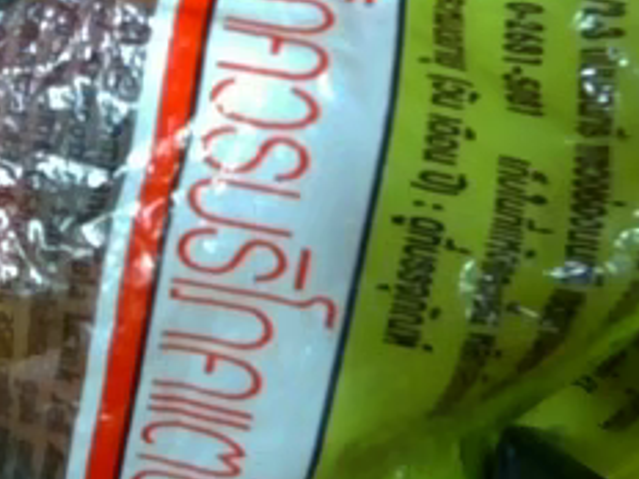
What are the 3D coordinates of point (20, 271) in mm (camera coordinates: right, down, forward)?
(-22, 2, 65)

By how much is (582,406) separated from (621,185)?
3.1 cm

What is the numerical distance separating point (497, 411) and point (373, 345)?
20 millimetres

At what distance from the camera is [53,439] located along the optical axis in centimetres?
7.1

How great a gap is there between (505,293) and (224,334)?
0.02 metres

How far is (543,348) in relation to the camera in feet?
0.25

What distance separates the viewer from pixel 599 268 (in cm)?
7.3

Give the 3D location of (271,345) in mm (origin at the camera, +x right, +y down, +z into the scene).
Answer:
(-4, 8, 69)

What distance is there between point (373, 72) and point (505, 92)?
0.01m

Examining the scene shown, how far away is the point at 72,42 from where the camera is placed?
0.203ft

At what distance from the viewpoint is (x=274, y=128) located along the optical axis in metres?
0.06

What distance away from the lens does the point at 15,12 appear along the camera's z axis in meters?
0.06

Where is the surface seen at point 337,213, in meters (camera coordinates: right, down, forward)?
(0.001, -0.002, 0.066)

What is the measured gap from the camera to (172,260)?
0.07 metres

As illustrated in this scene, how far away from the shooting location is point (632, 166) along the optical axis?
0.07 m

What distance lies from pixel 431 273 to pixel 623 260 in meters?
0.01

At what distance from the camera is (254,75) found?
6.3cm
